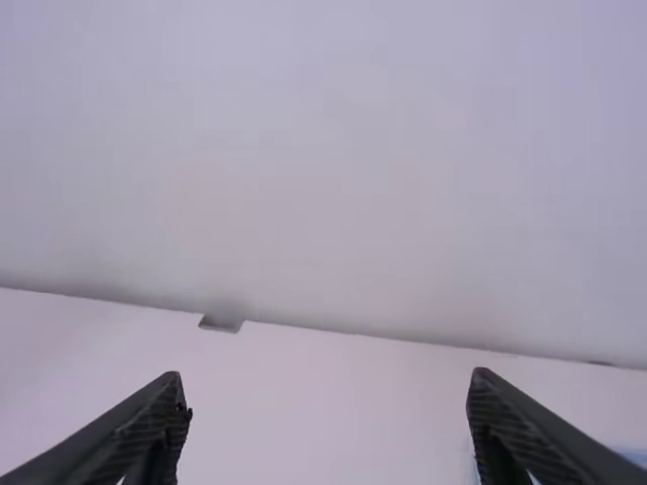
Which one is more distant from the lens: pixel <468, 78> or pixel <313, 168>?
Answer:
Pixel <313, 168>.
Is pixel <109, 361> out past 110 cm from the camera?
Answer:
Nope.
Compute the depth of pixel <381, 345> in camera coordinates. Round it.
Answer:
60 cm.
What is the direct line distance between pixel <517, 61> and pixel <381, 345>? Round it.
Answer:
41 cm.
